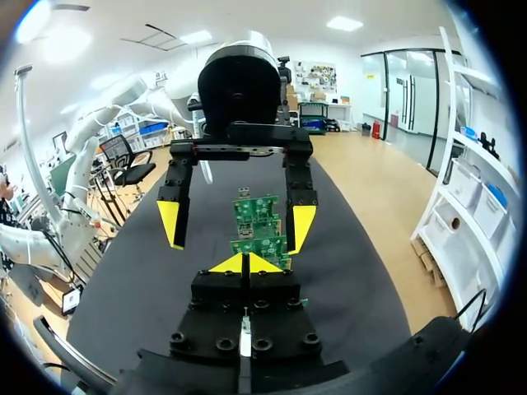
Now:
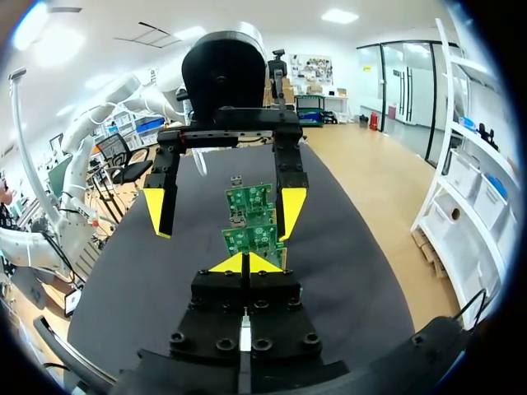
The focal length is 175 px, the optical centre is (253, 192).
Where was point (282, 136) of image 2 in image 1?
[294, 153]
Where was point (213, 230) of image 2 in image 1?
[219, 238]
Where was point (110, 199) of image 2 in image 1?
[112, 200]
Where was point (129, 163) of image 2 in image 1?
[132, 165]
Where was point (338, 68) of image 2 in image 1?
[341, 76]
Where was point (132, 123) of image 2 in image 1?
[135, 124]
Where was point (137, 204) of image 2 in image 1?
[141, 209]
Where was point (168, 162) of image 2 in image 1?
[181, 175]
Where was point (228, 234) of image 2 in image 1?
[236, 245]
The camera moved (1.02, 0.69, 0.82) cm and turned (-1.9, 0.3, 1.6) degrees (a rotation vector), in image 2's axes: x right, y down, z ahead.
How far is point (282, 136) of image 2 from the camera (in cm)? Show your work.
Same point in image 1: (294, 153)
Lens distortion: small
With the camera's turn undone = (294, 153) rotated by (1.9, -0.3, -1.6) degrees = (292, 146)
Parallax in x = 292 - 282 = 10 px
Pixels from centre = 292 - 253 = 39 px
Depth = (focal length · move right - pixels from centre · move ahead) / parallax = (175 · 1.02 - 39 · 0.82) / 10 = (178.5 - 31.98) / 10 = 146.52 / 10 = 14.7 cm
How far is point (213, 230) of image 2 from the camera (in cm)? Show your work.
Same point in image 1: (219, 238)
Lens distortion: small
With the camera's turn undone = (219, 238) rotated by (1.9, -0.3, -1.6) degrees = (220, 233)
Parallax in x = 220 - 213 = 7 px, too small to triangulate
Depth ≈ 37.9 cm
